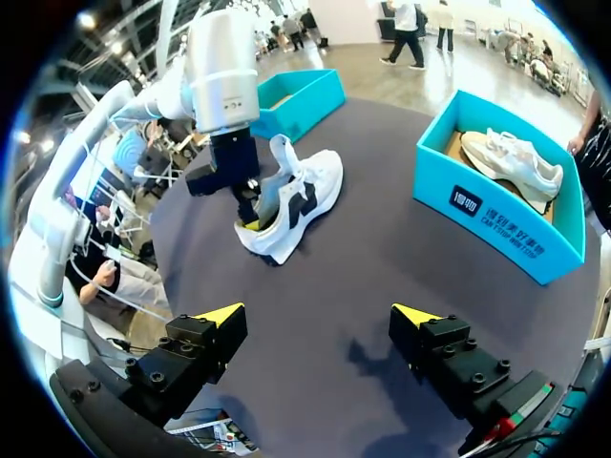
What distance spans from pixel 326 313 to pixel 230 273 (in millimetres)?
256

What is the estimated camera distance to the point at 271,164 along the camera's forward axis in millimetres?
581

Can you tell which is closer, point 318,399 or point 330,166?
point 318,399

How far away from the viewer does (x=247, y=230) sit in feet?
1.154

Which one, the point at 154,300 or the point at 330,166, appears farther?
the point at 154,300

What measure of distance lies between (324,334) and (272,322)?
10.8 centimetres

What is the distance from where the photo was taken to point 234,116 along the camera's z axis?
20.8cm

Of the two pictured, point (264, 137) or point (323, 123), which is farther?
point (264, 137)

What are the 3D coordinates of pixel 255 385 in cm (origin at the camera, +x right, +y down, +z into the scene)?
(-13.0, 30.7, 31.0)

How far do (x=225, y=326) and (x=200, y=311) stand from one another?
0.461m

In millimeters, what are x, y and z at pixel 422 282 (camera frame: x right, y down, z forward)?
(179, 84, 310)

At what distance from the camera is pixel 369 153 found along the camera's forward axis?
0.476 metres

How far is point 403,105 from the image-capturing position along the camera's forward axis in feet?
5.685

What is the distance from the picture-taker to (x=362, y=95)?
6.642 feet

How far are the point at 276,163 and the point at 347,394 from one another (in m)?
0.608

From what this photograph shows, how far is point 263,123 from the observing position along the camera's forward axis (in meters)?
0.571

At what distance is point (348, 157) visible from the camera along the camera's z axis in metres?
0.490

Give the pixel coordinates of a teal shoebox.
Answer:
(495, 220)
